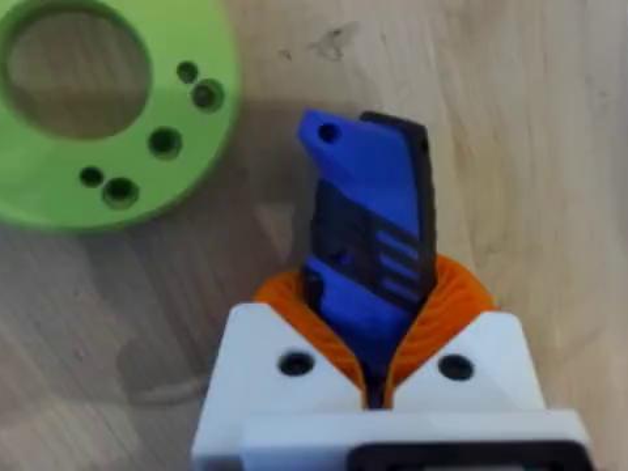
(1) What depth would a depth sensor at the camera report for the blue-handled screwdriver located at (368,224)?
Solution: 16.1 centimeters
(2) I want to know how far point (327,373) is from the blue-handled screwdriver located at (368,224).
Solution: 5.3 centimeters
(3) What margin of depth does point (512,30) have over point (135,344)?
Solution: 3.0 centimeters
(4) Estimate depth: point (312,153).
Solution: 15.8 centimeters
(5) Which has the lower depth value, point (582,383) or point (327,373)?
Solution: point (327,373)
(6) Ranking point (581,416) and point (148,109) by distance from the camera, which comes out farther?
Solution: point (581,416)
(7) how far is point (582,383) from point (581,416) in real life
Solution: 2.8 centimeters
